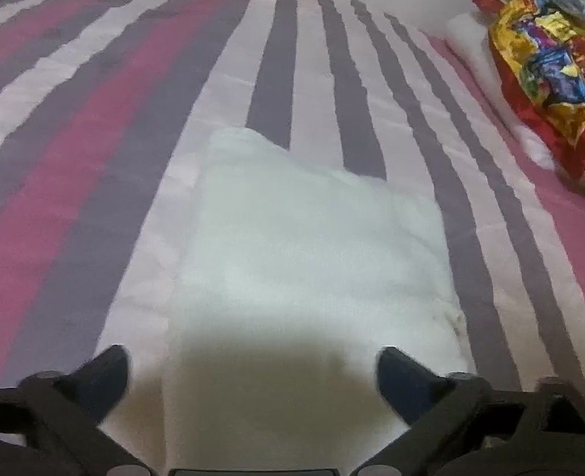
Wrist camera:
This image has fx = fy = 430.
**Pixel x=338, y=266 or pixel x=383, y=227: which one is nearer the camera?**
pixel x=338, y=266

**Who is nearer to the camera, pixel x=375, y=20 or pixel x=152, y=253?**
pixel x=152, y=253

**Would you say pixel x=525, y=327 lies more than 0.22 metres from where the camera is? Return a boolean.**
True

